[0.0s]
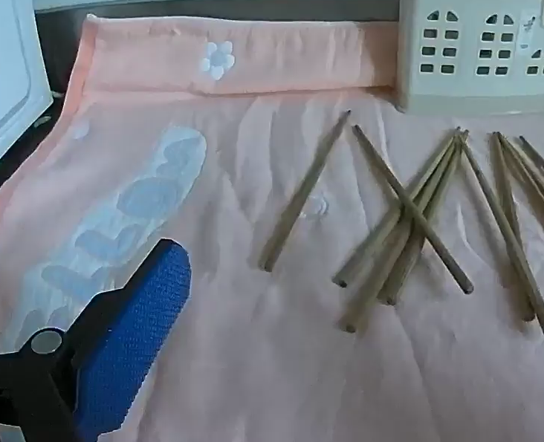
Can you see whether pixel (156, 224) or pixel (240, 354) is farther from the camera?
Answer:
pixel (156, 224)
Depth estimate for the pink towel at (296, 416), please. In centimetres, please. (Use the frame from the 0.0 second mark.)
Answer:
22.9
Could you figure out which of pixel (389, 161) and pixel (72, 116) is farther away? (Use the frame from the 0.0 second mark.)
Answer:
pixel (72, 116)
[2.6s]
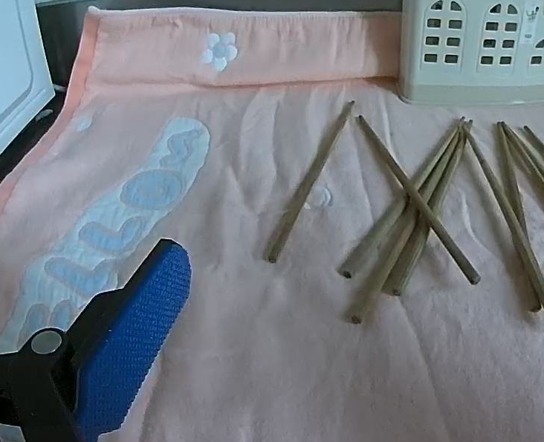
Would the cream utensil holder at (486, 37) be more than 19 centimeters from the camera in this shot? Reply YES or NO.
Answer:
YES
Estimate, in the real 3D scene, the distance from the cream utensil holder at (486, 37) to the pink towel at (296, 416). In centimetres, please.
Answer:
39.3
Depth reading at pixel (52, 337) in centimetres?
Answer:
8.1
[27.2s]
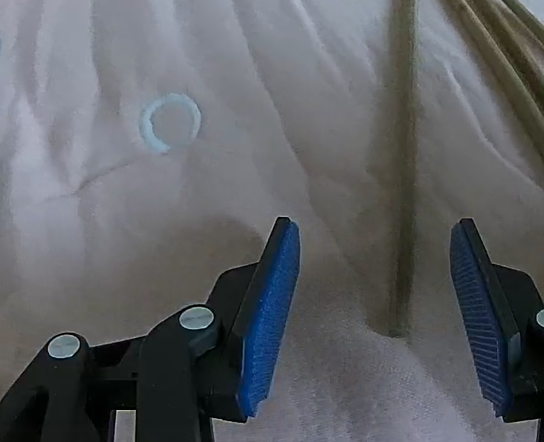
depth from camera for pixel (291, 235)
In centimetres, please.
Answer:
12.1
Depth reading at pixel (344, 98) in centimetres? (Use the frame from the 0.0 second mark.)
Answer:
49.7
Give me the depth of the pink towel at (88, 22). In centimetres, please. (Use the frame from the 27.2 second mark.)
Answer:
21.4
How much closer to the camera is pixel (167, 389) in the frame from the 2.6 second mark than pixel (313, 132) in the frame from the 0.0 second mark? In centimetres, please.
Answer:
20.3
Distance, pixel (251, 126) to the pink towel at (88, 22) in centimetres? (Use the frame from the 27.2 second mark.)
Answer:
12.1
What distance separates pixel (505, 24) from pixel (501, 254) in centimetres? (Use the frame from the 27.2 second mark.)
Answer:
12.2
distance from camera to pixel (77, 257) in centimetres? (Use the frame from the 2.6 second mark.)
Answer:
32.4
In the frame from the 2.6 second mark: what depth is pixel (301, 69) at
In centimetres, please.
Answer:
49.3
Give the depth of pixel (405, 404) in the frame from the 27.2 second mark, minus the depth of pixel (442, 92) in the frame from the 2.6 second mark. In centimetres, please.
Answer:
-32.8
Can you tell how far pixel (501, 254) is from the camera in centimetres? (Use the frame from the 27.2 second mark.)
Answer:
13.5
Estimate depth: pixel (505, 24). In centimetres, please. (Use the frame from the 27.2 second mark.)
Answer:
18.4
